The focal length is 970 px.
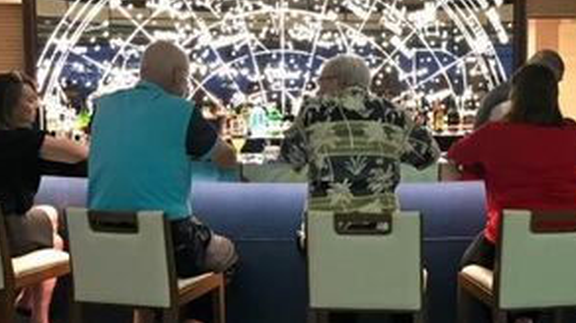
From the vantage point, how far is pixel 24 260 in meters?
3.99

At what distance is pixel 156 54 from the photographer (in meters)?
3.69

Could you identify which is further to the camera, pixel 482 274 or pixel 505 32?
pixel 505 32

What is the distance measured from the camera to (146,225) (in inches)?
131

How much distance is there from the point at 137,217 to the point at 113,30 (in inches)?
249

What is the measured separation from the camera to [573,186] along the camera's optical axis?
3.64 metres

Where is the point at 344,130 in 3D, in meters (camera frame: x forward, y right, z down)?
(3.57, 0.21, -0.11)

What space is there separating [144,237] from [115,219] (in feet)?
0.43

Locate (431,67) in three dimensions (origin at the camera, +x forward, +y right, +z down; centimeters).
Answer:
(955, 142, -93)

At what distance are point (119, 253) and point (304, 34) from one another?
20.6ft

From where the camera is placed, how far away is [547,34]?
11259mm

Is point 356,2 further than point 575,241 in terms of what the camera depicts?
Yes

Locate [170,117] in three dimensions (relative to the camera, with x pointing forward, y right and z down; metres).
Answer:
(3.65, -0.44, -0.17)

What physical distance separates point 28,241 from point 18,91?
65 cm

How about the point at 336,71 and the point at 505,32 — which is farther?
the point at 505,32

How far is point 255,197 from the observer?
4154mm

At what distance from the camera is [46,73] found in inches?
378

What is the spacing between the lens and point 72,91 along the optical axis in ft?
31.2

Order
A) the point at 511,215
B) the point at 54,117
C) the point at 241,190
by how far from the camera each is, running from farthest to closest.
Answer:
the point at 54,117
the point at 241,190
the point at 511,215

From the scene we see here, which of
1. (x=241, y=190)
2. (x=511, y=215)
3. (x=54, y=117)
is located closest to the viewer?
(x=511, y=215)

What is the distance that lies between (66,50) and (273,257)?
5.93 m

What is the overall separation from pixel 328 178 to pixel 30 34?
675 centimetres

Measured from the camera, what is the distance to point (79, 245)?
11.4 feet
